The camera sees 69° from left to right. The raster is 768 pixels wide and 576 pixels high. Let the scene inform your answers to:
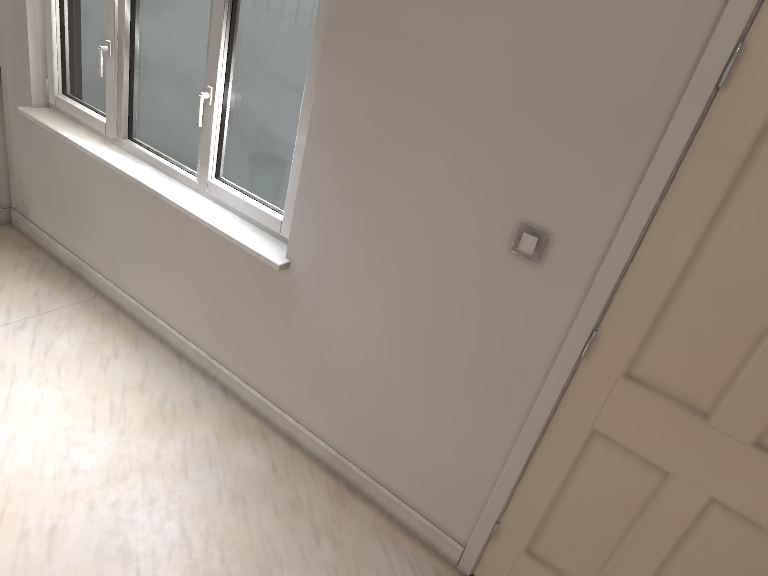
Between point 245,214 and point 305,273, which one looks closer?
point 305,273

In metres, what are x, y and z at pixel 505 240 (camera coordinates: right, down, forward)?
(0.347, -0.136, 1.608)

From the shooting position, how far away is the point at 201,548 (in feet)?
6.200

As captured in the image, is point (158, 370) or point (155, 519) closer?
point (155, 519)

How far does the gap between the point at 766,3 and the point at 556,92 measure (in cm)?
44.7

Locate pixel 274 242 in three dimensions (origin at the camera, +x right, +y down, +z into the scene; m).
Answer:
(-0.433, -0.180, 2.227)

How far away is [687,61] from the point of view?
1244mm

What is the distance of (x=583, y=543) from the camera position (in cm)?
174.8

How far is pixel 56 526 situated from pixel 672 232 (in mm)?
2044

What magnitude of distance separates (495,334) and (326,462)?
101.3cm

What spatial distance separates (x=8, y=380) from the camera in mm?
2316

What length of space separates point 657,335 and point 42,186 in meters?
3.089

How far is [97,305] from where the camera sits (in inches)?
113.38

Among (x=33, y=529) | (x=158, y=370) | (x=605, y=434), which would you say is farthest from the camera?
(x=158, y=370)

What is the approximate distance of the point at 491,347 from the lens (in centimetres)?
173.2

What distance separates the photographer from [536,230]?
1.537 m

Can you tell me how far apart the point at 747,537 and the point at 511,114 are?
1265 mm

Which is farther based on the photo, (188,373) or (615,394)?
(188,373)

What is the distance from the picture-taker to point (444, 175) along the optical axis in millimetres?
1660

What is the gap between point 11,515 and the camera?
183.2 cm

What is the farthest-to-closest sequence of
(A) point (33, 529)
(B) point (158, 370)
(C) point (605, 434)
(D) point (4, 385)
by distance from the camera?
(B) point (158, 370)
(D) point (4, 385)
(A) point (33, 529)
(C) point (605, 434)

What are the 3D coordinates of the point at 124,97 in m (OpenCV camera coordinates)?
(-1.189, -0.873, 2.578)

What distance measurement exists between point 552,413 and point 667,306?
466 mm
